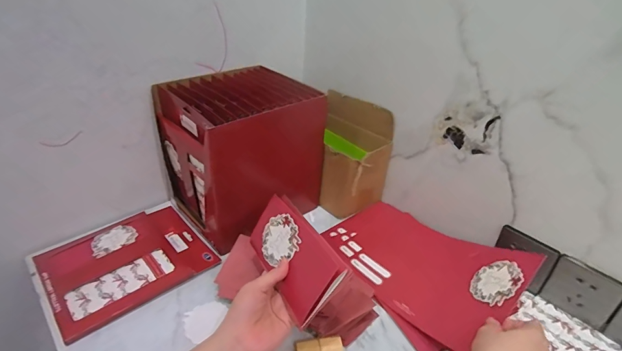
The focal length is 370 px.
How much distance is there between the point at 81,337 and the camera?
49.0cm

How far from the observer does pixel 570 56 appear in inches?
18.99

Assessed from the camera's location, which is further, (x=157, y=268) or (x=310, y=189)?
(x=310, y=189)

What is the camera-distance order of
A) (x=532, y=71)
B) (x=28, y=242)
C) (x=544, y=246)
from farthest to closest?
(x=28, y=242) > (x=544, y=246) > (x=532, y=71)

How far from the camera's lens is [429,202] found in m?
0.705

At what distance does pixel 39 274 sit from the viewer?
22.10 inches

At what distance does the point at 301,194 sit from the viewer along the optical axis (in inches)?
31.64

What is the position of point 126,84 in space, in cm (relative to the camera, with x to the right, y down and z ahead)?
(-30.1, -14.9, 60.2)

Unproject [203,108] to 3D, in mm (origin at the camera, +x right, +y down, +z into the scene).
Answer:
(-171, -107, 591)

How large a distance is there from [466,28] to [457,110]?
0.124 meters

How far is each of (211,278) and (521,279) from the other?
440 mm

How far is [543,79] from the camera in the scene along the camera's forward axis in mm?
512

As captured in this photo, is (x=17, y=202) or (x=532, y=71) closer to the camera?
(x=532, y=71)

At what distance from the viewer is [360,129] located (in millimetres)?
763

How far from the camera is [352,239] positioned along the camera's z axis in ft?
2.249

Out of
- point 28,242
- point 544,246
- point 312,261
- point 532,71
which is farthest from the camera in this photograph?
point 28,242

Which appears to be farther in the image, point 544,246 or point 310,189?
point 310,189

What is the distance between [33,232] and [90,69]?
31.4cm

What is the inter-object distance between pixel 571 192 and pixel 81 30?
718 mm

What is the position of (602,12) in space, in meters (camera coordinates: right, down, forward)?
(0.342, -0.192, 0.447)

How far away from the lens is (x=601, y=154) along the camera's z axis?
0.493m

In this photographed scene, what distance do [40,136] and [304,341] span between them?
50.3 cm

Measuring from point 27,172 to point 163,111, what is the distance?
0.237 metres
